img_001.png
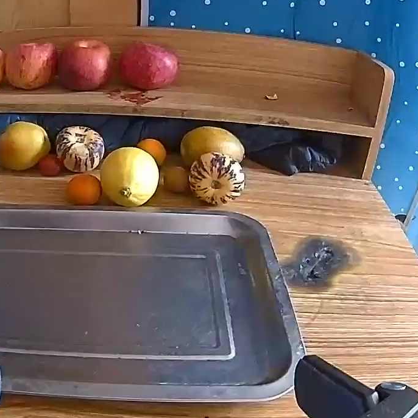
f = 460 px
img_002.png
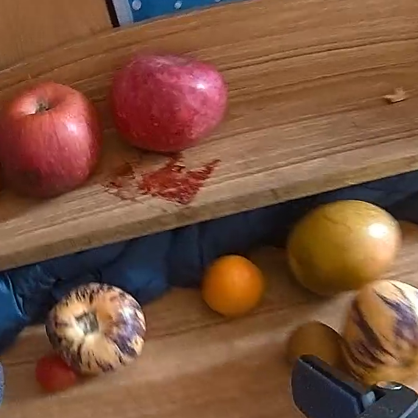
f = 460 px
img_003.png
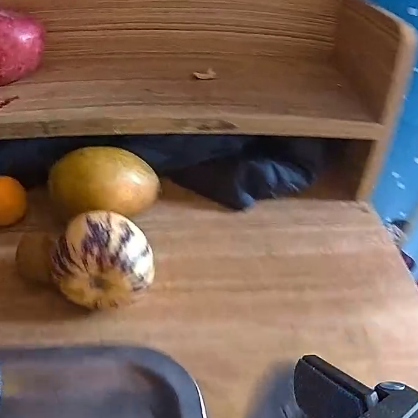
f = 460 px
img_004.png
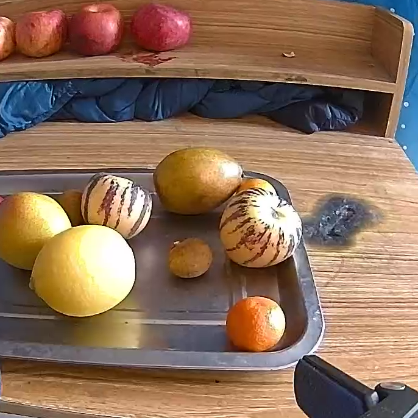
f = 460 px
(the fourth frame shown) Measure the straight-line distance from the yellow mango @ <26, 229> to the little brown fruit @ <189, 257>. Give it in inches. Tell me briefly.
Best guess: 4.3 inches.

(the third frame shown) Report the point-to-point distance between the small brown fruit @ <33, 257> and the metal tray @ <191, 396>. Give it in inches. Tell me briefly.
Just about 4.7 inches.

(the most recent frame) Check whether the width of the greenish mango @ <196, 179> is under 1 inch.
no

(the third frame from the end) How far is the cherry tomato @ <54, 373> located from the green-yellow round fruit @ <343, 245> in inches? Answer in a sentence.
The distance is about 6.8 inches.

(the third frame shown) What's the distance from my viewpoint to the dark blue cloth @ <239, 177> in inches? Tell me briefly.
Around 12.1 inches.

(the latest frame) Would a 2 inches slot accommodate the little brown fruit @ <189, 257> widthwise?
yes

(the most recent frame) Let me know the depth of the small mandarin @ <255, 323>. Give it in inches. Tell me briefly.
9.7 inches.

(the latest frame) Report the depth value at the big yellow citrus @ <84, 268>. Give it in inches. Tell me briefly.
About 10.2 inches from the camera.

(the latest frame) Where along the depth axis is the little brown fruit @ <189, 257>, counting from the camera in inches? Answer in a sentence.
I'd estimate 11.8 inches.

